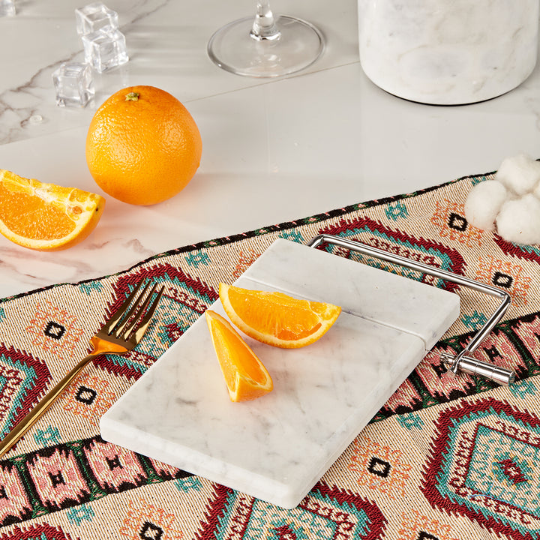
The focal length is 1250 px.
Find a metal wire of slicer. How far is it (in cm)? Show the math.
Pixel: (447, 276)
Opposite edges: (322, 234), (514, 373)
Size in pixels = √((514 - 322)² + (373 - 234)²) = 237 px
Real size ≈ 14.1 cm
Distance from the camera = focal length × real size / size in pixels = 1250 × 14.1 / 237 = 74.4 cm
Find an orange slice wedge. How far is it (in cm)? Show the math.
Pixel: (277, 316)
Opposite edges: (222, 303), (328, 327)
Size in pixels = √((328 - 222)² + (327 - 303)²) = 109 px
Real size ≈ 6.3 cm
Distance from the camera = focal length × real size / size in pixels = 1250 × 6.3 / 109 = 72.2 cm
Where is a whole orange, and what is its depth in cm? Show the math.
Pixel: (143, 146)
Opposite edges: (142, 86), (143, 203)
Size in pixels = √((143 - 142)² + (203 - 86)²) = 117 px
Real size ≈ 8.0 cm
Distance from the camera = focal length × real size / size in pixels = 1250 × 8.0 / 117 = 85.5 cm
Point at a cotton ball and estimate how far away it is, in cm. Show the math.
Pixel: (485, 204)
Opposite edges: (474, 226), (496, 181)
Size in pixels = √((496 - 474)² + (226 - 181)²) = 50 px
Real size ≈ 3.3 cm
Distance from the camera = focal length × real size / size in pixels = 1250 × 3.3 / 50 = 82.5 cm
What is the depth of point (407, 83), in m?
0.974
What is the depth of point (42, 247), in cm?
84.8
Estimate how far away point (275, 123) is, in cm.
99.0
